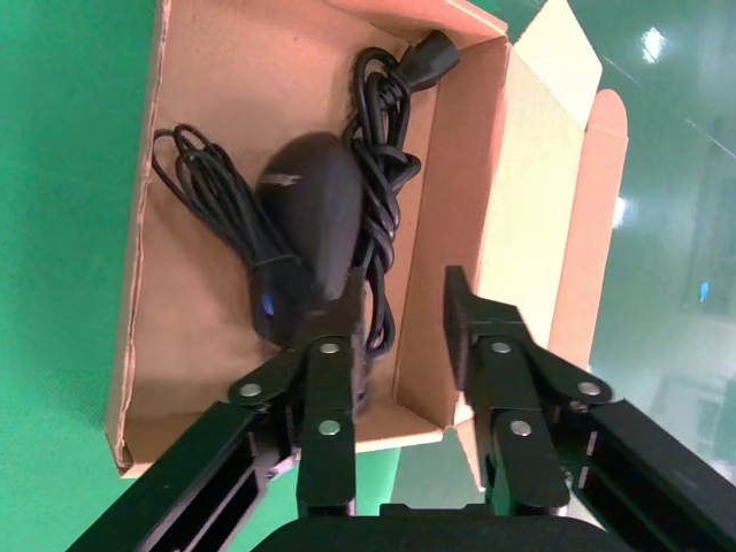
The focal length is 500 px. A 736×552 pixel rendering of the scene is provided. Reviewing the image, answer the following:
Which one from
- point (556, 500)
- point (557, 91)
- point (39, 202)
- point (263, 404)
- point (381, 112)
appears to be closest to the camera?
point (556, 500)

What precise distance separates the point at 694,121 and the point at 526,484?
1.894ft

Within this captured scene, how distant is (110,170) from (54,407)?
0.351 ft

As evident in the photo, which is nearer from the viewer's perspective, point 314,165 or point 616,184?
point 314,165

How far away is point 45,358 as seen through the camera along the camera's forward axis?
0.709 feet

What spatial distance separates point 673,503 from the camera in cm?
7.3

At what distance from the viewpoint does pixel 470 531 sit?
0.200ft

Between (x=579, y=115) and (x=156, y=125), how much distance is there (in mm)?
320

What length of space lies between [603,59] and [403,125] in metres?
0.242

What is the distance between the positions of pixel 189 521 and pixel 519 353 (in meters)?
0.069

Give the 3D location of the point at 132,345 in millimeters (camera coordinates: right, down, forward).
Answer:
(-107, 32, 229)

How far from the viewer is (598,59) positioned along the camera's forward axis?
0.408 meters

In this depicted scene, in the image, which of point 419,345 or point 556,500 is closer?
point 556,500

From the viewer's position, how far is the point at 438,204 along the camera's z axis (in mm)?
301

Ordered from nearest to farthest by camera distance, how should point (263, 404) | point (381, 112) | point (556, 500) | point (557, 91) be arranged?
point (556, 500)
point (263, 404)
point (381, 112)
point (557, 91)

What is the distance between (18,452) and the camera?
0.705ft

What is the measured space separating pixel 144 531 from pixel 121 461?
0.159 metres

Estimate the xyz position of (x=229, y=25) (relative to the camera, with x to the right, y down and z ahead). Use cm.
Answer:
(-6.5, -11.9, 23.9)

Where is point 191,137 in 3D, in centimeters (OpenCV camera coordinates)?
(-8.2, -6.4, 23.5)

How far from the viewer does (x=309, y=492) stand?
73 mm

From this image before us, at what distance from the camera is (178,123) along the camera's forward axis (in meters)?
0.232

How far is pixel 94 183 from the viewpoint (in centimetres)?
21.9
